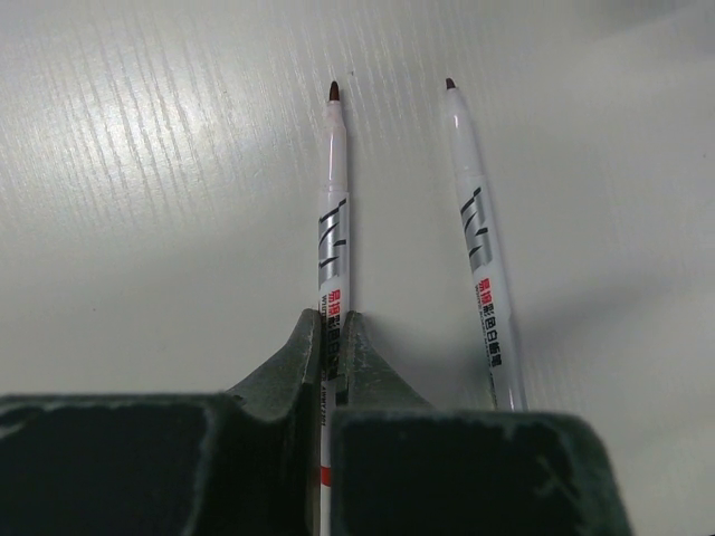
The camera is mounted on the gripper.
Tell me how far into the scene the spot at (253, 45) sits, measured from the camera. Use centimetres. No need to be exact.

14 cm

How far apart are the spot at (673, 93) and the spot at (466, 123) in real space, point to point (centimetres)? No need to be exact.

7 cm

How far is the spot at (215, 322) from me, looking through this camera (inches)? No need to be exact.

6 in

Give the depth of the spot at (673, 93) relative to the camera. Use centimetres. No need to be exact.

15 cm

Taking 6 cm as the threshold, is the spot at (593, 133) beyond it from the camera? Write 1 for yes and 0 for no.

1

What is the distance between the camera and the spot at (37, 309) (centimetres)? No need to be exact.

15 cm

